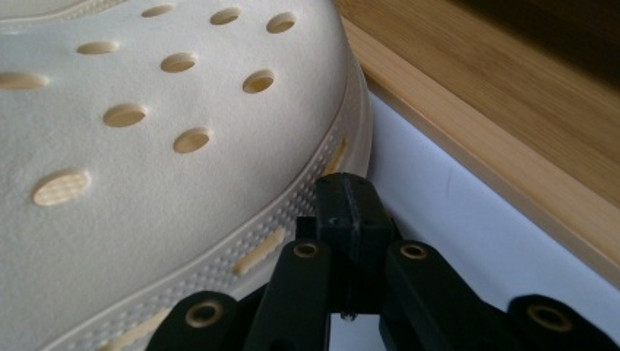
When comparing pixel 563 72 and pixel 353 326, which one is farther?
pixel 563 72

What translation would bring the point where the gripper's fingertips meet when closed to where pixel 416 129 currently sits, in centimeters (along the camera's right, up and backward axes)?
(4.0, 2.8, -3.4)

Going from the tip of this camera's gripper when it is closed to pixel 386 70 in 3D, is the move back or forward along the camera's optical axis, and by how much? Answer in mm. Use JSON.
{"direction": "forward", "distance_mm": 43}

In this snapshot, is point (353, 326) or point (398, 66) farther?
point (398, 66)

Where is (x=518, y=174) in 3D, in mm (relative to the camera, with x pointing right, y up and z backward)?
(81, 0, -123)

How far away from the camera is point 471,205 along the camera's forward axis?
0.13 m

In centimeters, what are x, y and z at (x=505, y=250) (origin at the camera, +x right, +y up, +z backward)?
(7.3, -2.8, -11.8)

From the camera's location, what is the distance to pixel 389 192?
0.13 m

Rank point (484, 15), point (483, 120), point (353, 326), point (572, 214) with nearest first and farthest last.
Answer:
point (353, 326) → point (572, 214) → point (483, 120) → point (484, 15)

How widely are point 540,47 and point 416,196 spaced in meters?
0.10

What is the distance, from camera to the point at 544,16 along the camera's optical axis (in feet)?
0.54

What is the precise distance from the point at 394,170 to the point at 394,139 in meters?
0.02

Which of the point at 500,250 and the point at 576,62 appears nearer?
the point at 500,250

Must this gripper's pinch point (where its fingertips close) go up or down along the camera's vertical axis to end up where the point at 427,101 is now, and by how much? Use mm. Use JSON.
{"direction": "up", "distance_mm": 40}

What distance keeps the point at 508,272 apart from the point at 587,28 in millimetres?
136

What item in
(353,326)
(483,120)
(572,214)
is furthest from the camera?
(483,120)

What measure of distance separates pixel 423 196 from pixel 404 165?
0.63 inches

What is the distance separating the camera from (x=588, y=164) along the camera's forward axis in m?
0.13

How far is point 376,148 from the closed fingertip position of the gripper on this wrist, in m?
0.04

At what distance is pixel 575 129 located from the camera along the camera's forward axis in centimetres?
13.3

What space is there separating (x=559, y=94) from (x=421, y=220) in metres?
0.09

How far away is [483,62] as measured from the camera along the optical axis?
15.5cm

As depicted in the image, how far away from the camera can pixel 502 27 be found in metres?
0.17

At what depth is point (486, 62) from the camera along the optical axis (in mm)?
155

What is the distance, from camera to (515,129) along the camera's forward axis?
5.36 inches

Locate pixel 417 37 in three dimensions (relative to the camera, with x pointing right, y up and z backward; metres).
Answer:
(0.057, 0.073, -0.167)

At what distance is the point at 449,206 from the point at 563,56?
3.91 inches
